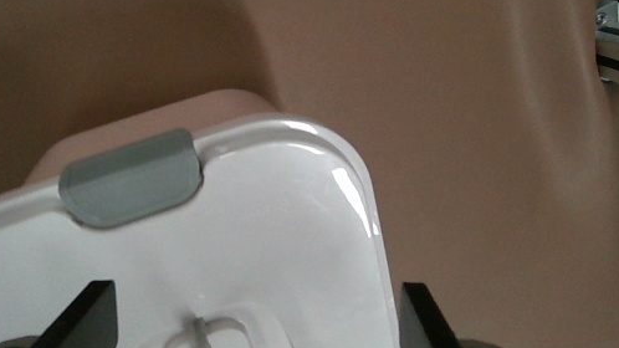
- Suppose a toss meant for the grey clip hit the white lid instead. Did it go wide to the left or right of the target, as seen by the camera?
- Right.
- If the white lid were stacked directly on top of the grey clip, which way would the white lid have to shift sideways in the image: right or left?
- Left.
